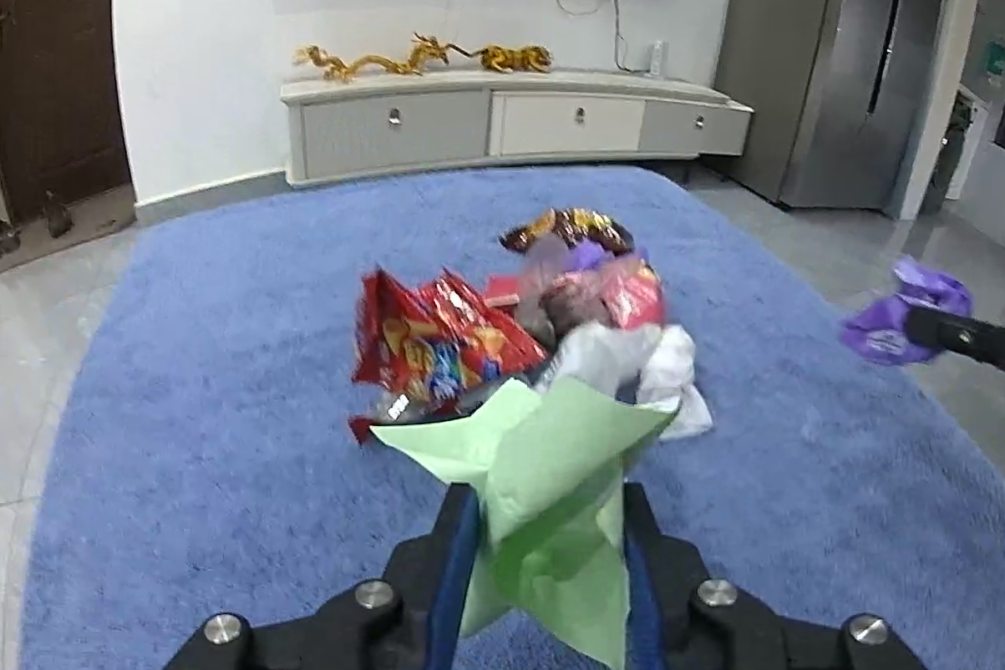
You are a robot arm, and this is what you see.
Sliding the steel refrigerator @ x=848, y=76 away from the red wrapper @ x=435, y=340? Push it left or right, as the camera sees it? right
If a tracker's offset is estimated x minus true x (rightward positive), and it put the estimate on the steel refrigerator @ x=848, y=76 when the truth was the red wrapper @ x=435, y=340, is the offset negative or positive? positive
